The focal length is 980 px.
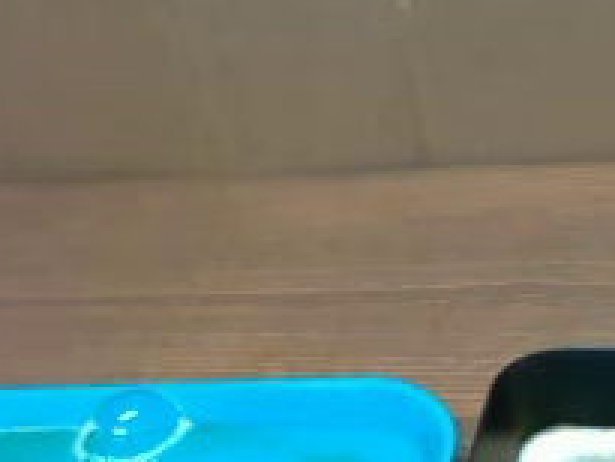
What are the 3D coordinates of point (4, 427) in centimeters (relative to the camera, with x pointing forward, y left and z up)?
(47.3, 12.8, -8.6)

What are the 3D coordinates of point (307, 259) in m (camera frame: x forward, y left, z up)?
(0.573, -0.003, -0.016)

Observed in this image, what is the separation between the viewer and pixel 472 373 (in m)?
0.44

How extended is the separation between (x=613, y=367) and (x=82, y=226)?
414 millimetres

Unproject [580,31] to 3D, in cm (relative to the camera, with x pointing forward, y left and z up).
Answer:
(57.2, -16.6, 12.2)

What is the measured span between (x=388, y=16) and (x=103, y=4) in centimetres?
19.1

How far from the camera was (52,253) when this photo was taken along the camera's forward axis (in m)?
0.65

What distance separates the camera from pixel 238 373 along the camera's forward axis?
0.48 m

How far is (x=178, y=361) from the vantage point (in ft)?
1.64

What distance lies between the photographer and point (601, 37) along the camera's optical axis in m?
0.57

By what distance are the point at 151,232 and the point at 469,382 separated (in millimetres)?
281

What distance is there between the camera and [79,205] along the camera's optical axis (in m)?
0.71

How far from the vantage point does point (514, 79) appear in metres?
0.60

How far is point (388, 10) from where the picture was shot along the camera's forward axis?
1.995 ft

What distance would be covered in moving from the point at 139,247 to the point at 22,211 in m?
0.13

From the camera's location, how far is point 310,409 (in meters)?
0.42
